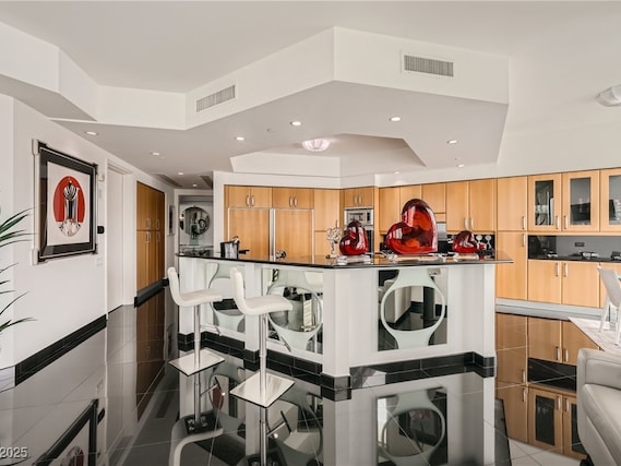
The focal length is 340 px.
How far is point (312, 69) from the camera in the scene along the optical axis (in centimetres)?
251

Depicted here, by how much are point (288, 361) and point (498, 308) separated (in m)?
3.86

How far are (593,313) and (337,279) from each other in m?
4.29

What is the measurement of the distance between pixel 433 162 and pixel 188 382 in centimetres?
455

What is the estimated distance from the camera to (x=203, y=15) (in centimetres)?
229

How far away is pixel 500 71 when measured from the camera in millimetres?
2834

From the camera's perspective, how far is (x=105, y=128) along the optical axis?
358cm

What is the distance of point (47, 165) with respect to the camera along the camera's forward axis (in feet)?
11.1

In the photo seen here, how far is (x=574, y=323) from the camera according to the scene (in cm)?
438

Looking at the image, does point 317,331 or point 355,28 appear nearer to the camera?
point 355,28

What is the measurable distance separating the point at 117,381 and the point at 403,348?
8.06ft

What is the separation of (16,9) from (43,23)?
0.50 feet

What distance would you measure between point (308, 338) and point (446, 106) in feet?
7.77

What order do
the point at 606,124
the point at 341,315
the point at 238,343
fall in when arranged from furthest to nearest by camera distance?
the point at 606,124 > the point at 238,343 > the point at 341,315

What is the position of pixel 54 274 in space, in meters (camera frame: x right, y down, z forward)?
(-2.63, 0.43, 3.54)

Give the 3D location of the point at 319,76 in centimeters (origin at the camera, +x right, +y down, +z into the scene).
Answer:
(7, -113, 248)

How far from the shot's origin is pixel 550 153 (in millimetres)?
5009

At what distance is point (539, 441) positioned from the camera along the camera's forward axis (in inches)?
80.6

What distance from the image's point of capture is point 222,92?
3.20 meters

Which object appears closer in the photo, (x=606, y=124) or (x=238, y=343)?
(x=238, y=343)

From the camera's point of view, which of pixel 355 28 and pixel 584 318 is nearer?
pixel 355 28

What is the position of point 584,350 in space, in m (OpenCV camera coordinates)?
(1.52, 0.65, 1.87)

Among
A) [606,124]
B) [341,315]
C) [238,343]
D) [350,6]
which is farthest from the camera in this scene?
[606,124]
